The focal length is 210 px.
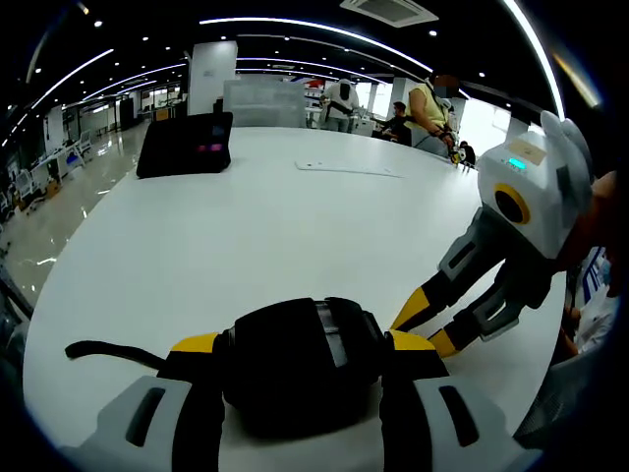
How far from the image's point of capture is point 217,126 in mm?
375

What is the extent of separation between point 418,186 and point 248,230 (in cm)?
47.1

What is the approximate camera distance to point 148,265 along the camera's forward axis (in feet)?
0.595

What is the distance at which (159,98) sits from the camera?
349.9 cm

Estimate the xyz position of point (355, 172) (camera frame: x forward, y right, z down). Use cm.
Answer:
(49.1, 11.4, -16.8)

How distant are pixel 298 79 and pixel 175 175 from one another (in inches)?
272.10

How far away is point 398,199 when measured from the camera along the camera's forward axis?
0.403 m

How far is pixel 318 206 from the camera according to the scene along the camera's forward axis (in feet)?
1.069

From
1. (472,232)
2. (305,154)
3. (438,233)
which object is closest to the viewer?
(472,232)

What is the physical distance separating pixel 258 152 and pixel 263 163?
96 millimetres

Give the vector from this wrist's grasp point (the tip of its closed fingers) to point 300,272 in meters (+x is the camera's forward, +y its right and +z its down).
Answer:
(0.098, -0.013, -0.024)

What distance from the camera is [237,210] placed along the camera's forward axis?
286 millimetres

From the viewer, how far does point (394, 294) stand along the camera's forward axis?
208 mm

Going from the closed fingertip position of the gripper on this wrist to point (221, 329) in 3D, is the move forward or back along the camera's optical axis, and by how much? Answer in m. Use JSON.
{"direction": "forward", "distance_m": 0.032}

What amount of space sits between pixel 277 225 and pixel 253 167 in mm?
227

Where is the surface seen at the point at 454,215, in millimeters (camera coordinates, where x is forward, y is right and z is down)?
(400, 341, -56)

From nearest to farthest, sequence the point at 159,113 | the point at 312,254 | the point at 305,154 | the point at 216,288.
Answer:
the point at 216,288 < the point at 312,254 < the point at 305,154 < the point at 159,113

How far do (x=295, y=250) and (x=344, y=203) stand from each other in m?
0.154

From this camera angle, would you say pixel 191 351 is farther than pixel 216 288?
No

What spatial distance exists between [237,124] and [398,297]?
108.4 centimetres

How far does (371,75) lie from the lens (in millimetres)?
5024

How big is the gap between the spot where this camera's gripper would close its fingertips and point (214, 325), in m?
0.090

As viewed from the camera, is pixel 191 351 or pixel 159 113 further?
pixel 159 113

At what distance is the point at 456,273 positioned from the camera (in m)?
0.130

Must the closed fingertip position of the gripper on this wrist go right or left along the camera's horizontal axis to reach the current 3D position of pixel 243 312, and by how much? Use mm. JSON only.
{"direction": "left", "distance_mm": 61}

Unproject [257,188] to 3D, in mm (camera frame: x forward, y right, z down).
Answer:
(349, -91, -90)

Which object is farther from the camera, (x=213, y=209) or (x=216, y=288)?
(x=213, y=209)
